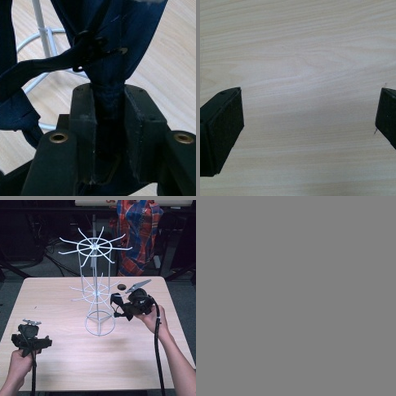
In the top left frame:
The 3D distance between the point at [74, 132] and the point at [18, 46] comes to 24.7 centimeters.
The 3D distance between the point at [66, 78] and the point at [101, 110] comes to 19.0 centimeters.
The 3D distance between the point at [79, 29] and the point at [39, 24] comes to 12.2 centimeters.
Weighing the point at [39, 24] against the point at [74, 132] for camera distance, the nearer is the point at [74, 132].
The camera sees the point at [66, 78] at a depth of 27.9 centimeters.
Seen from the camera, of the point at [189, 151] and the point at [79, 29] the further one is the point at [79, 29].
The point at [18, 46] sits 28.8 centimeters from the camera.
